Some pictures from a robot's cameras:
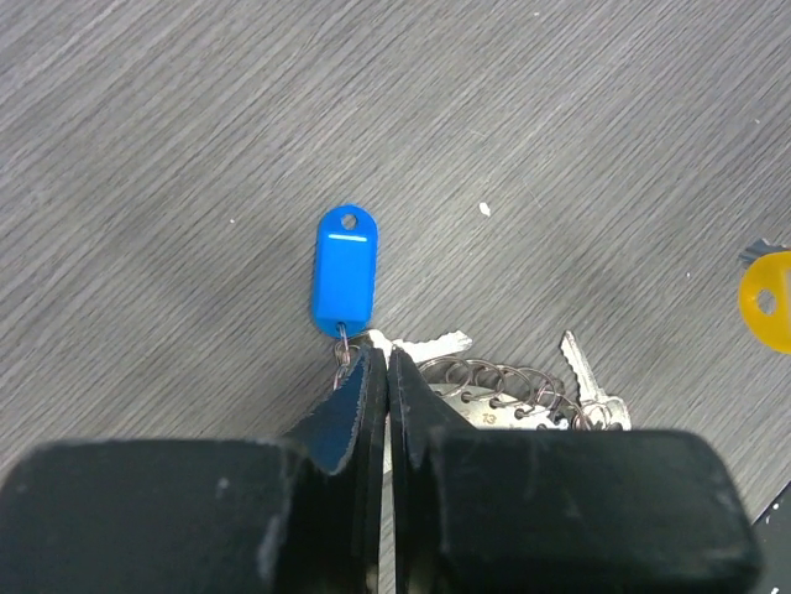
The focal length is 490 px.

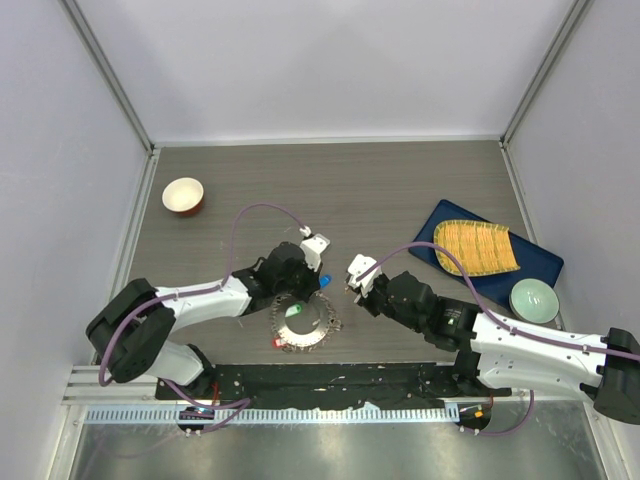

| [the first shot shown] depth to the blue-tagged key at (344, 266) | 7 inches. |
